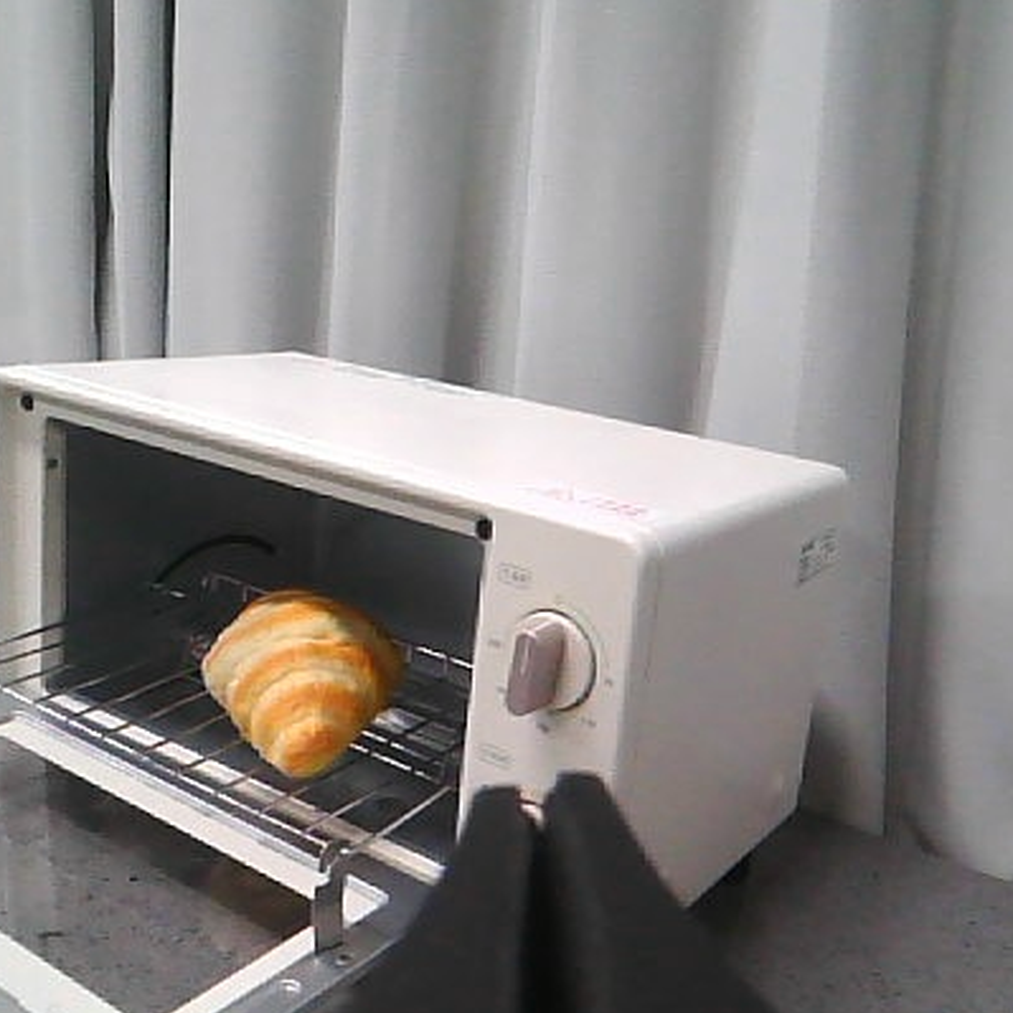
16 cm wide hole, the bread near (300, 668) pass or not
yes
